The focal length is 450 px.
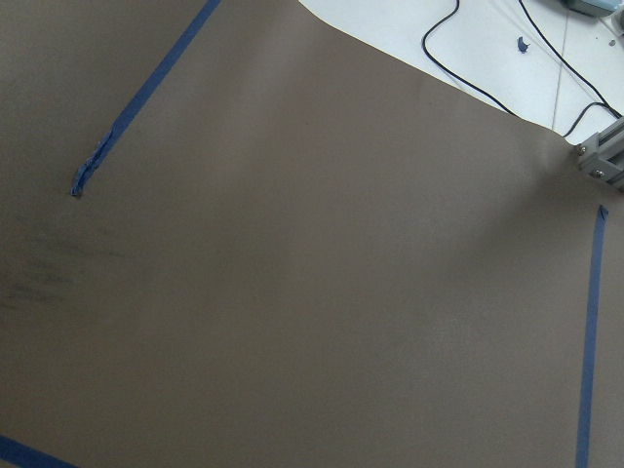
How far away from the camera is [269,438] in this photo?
273 mm

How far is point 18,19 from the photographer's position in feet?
1.124

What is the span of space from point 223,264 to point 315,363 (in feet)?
0.295

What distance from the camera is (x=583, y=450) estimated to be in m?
0.322

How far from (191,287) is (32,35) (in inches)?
9.14

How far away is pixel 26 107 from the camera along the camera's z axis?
31.6cm

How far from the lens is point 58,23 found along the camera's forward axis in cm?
35.1

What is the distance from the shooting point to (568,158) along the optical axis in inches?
17.09

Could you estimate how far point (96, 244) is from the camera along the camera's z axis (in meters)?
0.292

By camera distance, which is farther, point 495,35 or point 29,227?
point 495,35

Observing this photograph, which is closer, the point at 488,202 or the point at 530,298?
the point at 530,298

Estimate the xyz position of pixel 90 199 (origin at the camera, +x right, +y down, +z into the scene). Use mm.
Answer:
(-148, -25, 303)

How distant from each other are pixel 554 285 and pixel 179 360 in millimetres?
298

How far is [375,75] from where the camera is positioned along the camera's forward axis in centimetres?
41.5

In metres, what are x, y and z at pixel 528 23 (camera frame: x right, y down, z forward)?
(0.328, -0.322, 0.684)

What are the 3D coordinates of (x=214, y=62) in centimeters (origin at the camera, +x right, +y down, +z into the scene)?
(-8.1, -14.3, 37.4)

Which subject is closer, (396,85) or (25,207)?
(25,207)

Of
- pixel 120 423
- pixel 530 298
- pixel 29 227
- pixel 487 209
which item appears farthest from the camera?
pixel 487 209

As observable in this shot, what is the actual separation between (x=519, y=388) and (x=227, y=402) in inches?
8.18

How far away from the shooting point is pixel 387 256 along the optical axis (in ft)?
1.126

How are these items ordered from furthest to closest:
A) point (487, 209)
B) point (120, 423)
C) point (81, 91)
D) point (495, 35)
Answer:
point (495, 35), point (487, 209), point (81, 91), point (120, 423)

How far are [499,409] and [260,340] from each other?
0.572 ft

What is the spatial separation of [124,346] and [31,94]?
19.5cm
